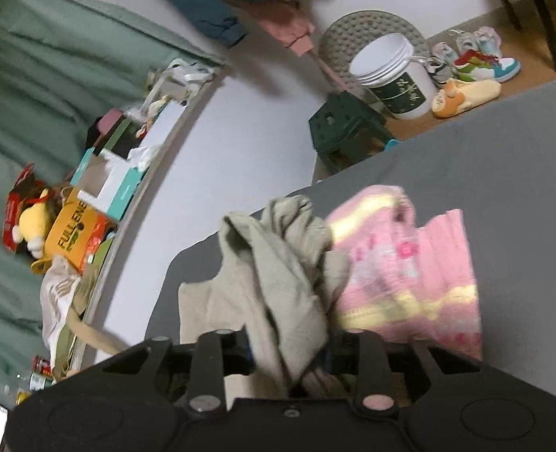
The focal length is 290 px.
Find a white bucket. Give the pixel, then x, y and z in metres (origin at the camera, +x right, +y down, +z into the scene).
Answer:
(397,81), at (0.426, -0.535, 0.922)

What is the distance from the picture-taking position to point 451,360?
0.07 meters

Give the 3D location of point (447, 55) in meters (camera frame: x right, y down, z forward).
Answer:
(0.686, -0.727, 0.931)

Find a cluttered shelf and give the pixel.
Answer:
[100,196]

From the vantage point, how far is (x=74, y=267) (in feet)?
2.48

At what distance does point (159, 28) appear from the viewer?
85.8 cm

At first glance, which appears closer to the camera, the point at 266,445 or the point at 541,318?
the point at 266,445

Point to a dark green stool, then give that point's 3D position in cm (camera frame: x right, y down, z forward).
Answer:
(346, 132), at (25.1, -35.1, 104.5)

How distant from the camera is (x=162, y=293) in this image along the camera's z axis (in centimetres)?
58.5

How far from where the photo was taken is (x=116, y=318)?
582mm

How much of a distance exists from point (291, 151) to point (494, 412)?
1.16 m

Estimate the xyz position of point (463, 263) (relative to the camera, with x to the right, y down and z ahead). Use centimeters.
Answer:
(11.7, 2.2, 15.9)

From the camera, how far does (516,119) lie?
163 millimetres

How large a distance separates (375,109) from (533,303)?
118.3 centimetres

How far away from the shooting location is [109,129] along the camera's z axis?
102.0 centimetres

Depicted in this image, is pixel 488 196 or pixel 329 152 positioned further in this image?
pixel 329 152

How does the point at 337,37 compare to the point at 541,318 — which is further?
the point at 337,37

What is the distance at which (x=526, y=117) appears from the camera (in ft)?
0.51

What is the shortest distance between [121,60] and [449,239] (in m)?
1.24

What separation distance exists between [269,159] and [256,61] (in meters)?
0.45
